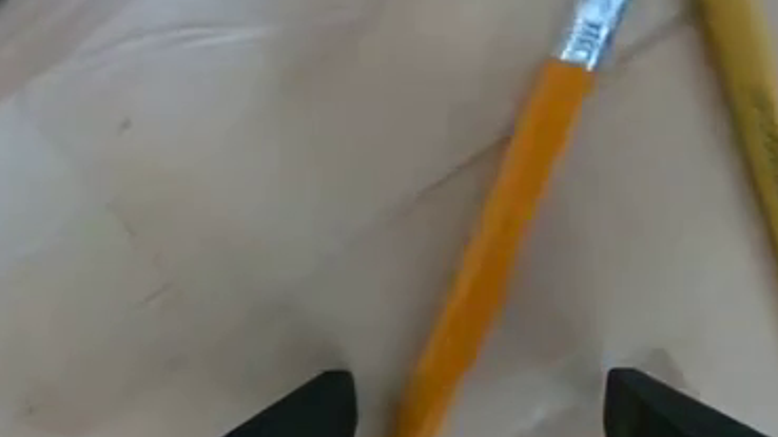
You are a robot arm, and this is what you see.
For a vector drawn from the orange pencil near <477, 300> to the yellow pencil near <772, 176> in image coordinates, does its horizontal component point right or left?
Right
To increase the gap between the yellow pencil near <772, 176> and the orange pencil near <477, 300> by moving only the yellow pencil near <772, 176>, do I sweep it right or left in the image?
Right
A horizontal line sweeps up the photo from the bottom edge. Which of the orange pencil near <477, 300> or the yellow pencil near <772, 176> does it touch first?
The orange pencil
